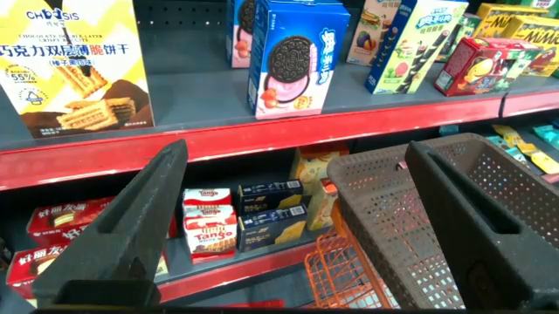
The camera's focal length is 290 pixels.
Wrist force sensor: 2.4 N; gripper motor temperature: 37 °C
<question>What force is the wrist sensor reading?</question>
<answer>The wrist force sensor reads 2.4 N.</answer>
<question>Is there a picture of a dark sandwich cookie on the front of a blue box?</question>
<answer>Yes, a blue box on the upper shelf shows a dark sandwich cookie.</answer>
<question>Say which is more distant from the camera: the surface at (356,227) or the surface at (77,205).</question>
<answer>surface at (77,205)</answer>
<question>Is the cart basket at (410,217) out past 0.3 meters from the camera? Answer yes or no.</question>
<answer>Yes.</answer>
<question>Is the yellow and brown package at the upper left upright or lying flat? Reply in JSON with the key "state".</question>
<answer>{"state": "upright"}</answer>
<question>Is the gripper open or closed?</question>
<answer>The gripper is open.</answer>
